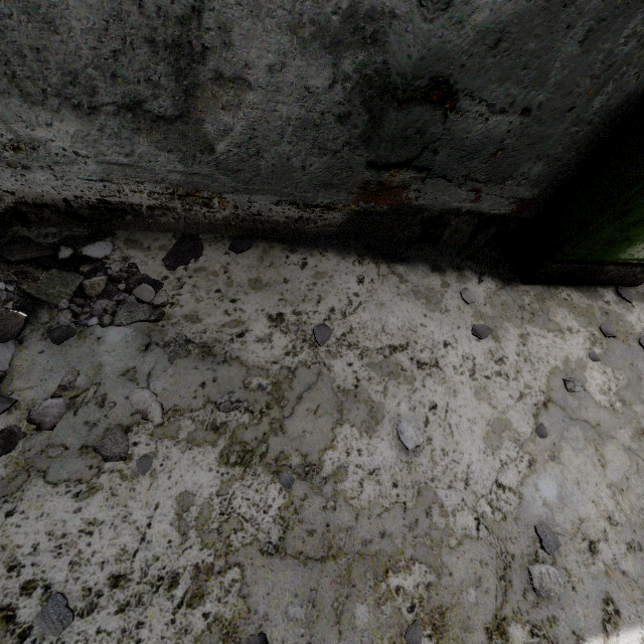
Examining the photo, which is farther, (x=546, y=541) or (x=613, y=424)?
(x=613, y=424)

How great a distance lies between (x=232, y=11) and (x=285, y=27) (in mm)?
265

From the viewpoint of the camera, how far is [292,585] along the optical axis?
1733 mm

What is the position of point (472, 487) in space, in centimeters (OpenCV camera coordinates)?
(100, 110, 213)

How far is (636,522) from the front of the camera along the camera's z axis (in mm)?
2189

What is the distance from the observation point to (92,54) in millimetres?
1709

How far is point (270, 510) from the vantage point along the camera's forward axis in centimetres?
189

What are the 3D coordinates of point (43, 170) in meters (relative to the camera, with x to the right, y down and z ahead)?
(-1.92, -1.05, 2.22)

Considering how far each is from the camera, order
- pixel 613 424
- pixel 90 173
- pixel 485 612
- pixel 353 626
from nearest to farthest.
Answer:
1. pixel 353 626
2. pixel 485 612
3. pixel 90 173
4. pixel 613 424

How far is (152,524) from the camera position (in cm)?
177

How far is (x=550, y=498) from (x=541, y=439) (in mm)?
395

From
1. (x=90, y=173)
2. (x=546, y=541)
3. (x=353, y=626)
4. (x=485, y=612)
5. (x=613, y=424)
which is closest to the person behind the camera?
(x=353, y=626)

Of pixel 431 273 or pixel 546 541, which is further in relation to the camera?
pixel 431 273

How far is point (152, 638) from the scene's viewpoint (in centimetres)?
155

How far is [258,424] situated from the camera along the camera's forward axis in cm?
212

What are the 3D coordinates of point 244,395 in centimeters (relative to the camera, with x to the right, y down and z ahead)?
(-53, 51, 220)

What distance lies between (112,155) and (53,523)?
2246 mm

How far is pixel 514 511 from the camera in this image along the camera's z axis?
2102 mm

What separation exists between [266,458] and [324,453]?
1.23 ft

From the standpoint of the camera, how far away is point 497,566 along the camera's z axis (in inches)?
76.0

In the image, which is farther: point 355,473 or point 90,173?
point 90,173

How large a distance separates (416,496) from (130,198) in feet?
9.70

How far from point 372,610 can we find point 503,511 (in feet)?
3.36
